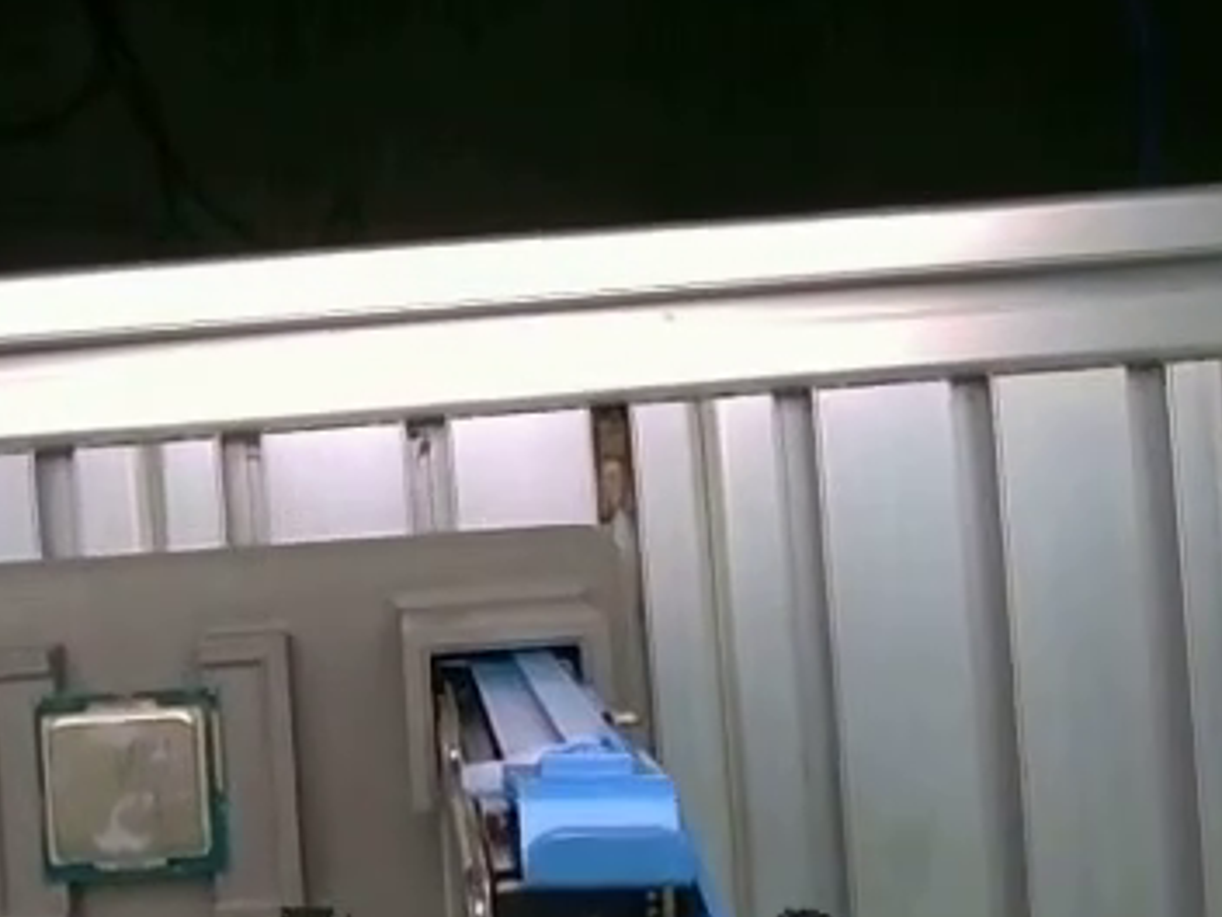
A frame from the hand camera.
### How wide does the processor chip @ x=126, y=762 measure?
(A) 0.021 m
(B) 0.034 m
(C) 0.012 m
(B) 0.034 m

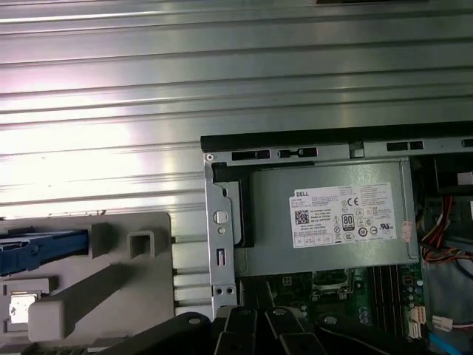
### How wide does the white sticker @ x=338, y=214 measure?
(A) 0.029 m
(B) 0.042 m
(B) 0.042 m

